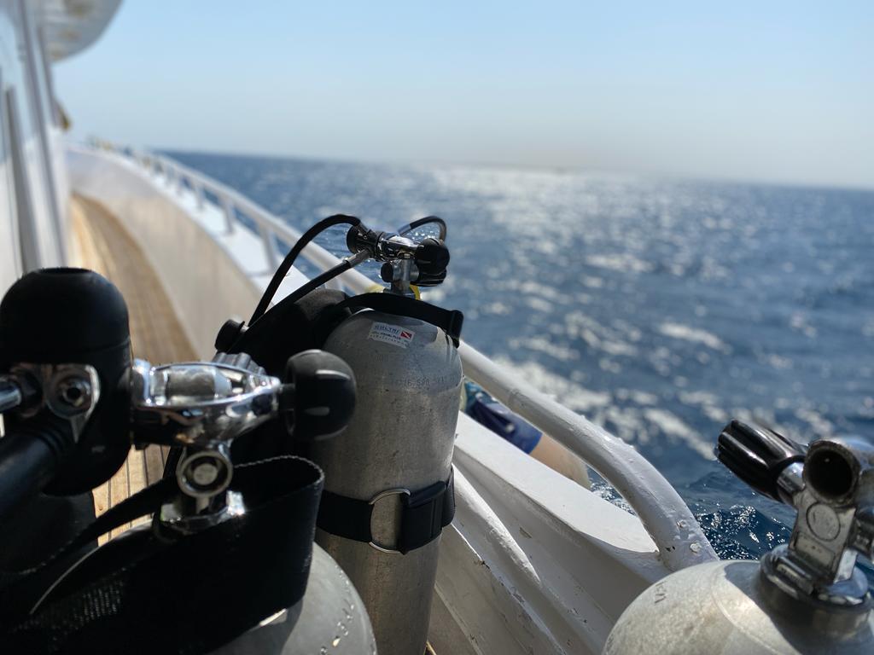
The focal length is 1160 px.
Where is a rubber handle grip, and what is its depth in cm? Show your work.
Location: (758, 455)
Edge pixels: (719, 437), (784, 468)
Span in the image = √((784 − 719)² + (468 − 437)²) = 72 px
Physical span ≈ 4.4 cm
Distance from the camera = focal length × physical span / span in the image = 1160 × 4.4 / 72 = 70.9 cm
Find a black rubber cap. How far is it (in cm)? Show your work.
Location: (319, 395)
Edge pixels: (317, 440), (321, 350)
Span in the image = √((321 − 317)² + (440 − 350)²) = 90 px
Physical span ≈ 5.1 cm
Distance from the camera = focal length × physical span / span in the image = 1160 × 5.1 / 90 = 65.7 cm
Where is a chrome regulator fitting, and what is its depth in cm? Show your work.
Location: (201, 425)
Edge pixels: (189, 530), (217, 355)
Span in the image = √((217 − 189)² + (530 − 355)²) = 177 px
Physical span ≈ 9.9 cm
Distance from the camera = focal length × physical span / span in the image = 1160 × 9.9 / 177 = 64.9 cm
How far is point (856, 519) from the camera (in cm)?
65.8
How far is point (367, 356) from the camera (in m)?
0.89
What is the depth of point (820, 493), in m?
0.67
